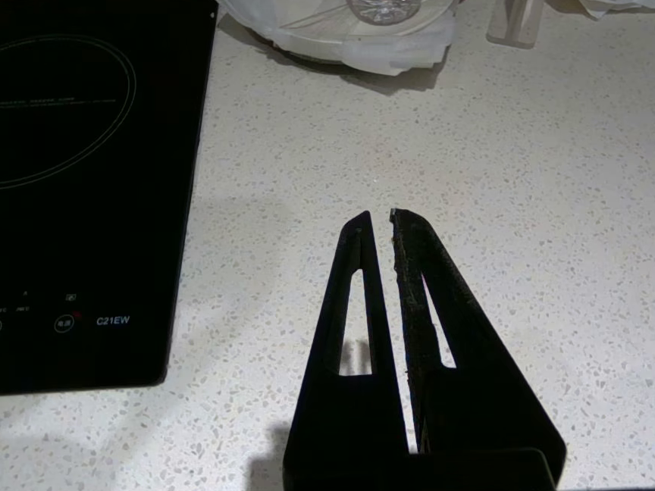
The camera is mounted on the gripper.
Prompt: What distance is the spot at [644, 206] from the camera at (cm)?
Response: 34.4 cm

Prompt: What distance is the spot at [531, 287] from the camera at (cm)?
Response: 31.6 cm

Prompt: which one is more distant the spot at [163, 411] or the spot at [390, 160]
Response: the spot at [390, 160]

Prompt: Which of the two, the spot at [519, 229] or the spot at [327, 114], is further from the camera?
Response: the spot at [327, 114]

Prompt: Give me the depth of the spot at [459, 172]. (in cm)
Response: 36.8 cm

